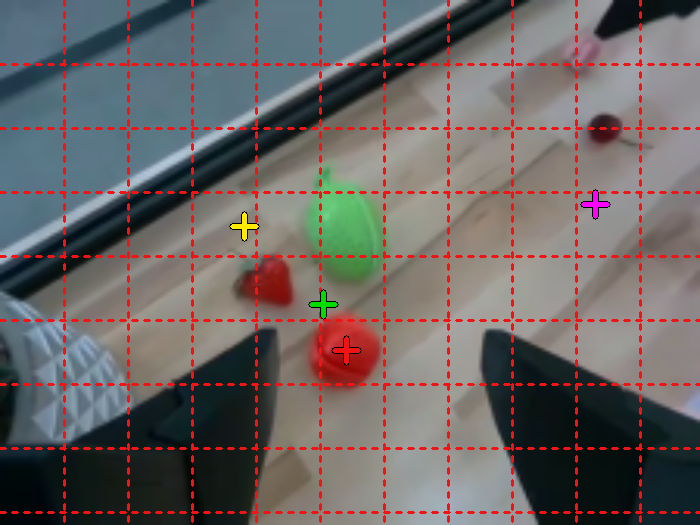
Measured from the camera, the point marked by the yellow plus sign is 342 mm away.
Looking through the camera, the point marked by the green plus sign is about 326 mm away.
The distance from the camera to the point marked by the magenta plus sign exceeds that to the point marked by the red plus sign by 97 mm.
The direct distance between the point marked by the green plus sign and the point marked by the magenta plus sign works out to 229 mm.
